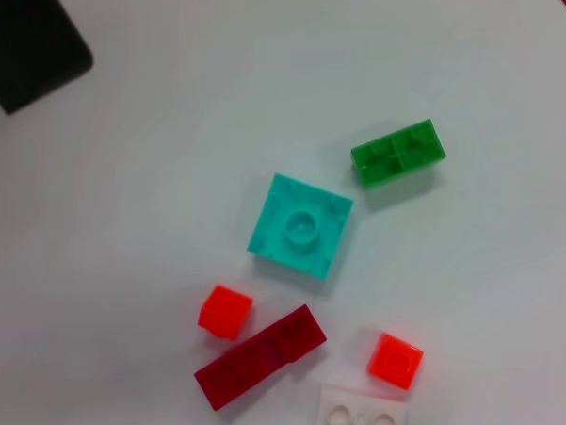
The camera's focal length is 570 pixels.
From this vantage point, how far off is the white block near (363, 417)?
0.208m
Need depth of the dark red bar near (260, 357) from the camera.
0.212m
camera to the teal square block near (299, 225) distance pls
0.220m
